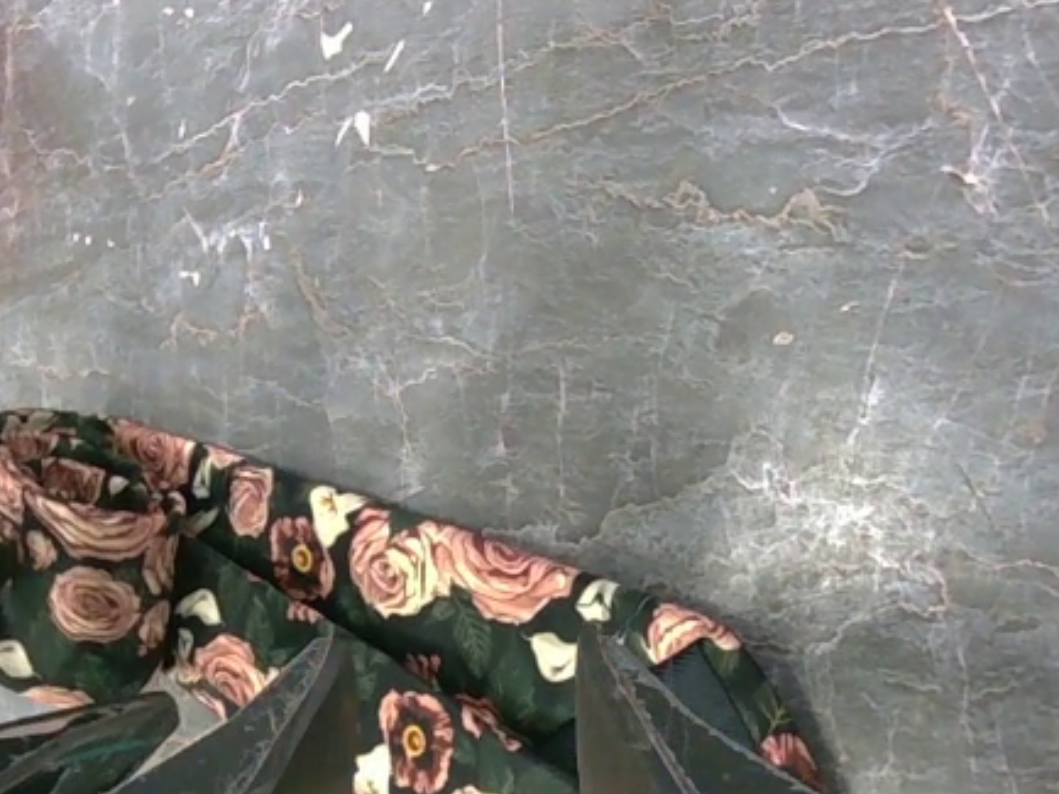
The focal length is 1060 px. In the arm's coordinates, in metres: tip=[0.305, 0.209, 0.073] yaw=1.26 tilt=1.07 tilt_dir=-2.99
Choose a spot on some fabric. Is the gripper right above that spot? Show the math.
Fabric: at (194, 555)
Spot straight below the gripper: (665, 635)
Offset right in the image ≈ -0.141 m
Offset up in the image ≈ 0.015 m
Image right, in the arm's axes = (cos(yaw), sin(yaw)) = (cos(1.26), sin(1.26)) = (0.306, 0.952)
Image up, in the arm's axes = (-sin(yaw), cos(yaw)) = (-0.952, 0.306)
Move = offset right × image right + offset up × image up = -0.141 × (0.306, 0.952) + 0.015 × (-0.952, 0.306) = (-0.057, -0.130) m
Goal = tip + move = (0.305, 0.209) + (-0.057, -0.130) = (0.248, 0.079) m
Length of the move = √((-0.057)² + (-0.130)²) = 0.142 m
Lined up (within 0.02 m)? 0.142 ≥ 0.02, so no
